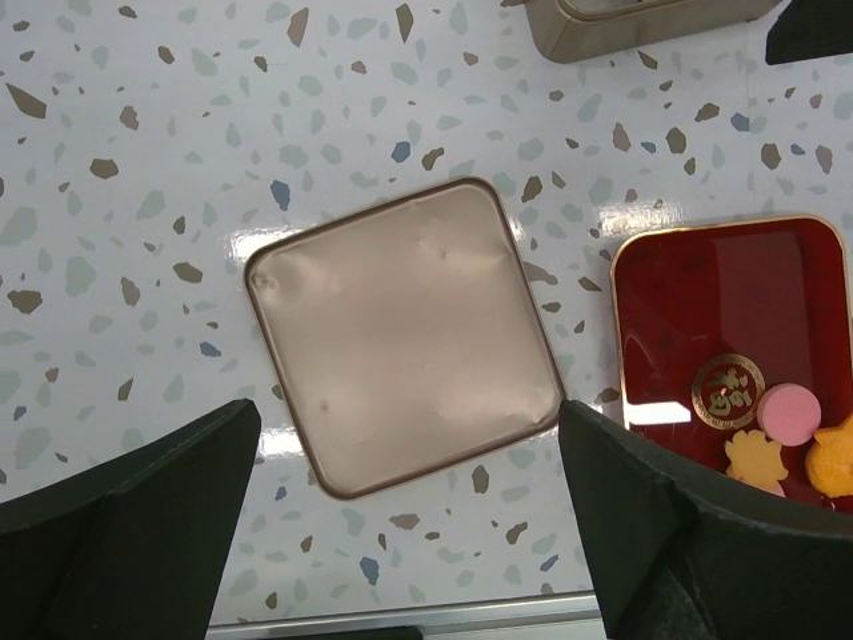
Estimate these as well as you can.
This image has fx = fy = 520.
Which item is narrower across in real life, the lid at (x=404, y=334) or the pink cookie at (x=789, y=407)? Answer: The pink cookie.
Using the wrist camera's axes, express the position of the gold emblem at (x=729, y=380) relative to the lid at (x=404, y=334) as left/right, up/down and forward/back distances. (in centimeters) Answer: Right: 23.5 cm, down: 3.4 cm, forward: 0.8 cm.
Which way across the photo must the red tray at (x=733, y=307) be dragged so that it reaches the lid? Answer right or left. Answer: Left.
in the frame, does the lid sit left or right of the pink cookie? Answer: Left.
